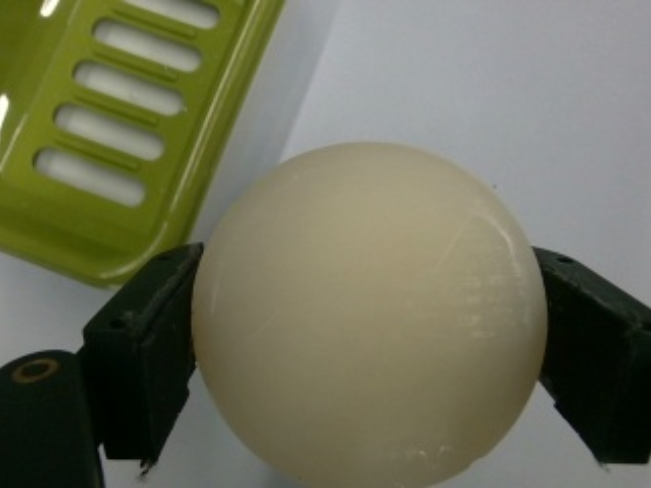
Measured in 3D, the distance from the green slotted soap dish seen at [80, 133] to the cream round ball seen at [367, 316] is 5.3 in.
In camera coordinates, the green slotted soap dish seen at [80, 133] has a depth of 6.1 in.
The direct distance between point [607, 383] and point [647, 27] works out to 6.6 in.
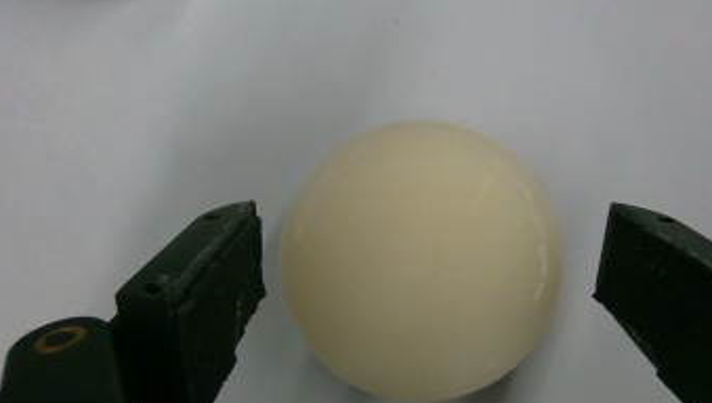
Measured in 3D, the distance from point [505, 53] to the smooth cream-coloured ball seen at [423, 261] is 3.1 in.
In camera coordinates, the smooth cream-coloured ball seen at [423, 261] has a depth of 3.9 in.
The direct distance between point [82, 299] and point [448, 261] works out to 4.6 in.
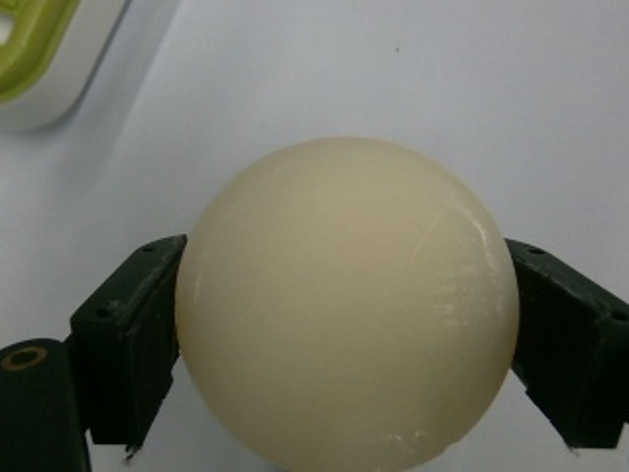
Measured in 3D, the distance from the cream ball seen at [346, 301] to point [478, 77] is 4.6 in.
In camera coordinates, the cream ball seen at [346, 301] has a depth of 2.9 in.
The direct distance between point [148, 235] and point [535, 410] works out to 5.6 in.
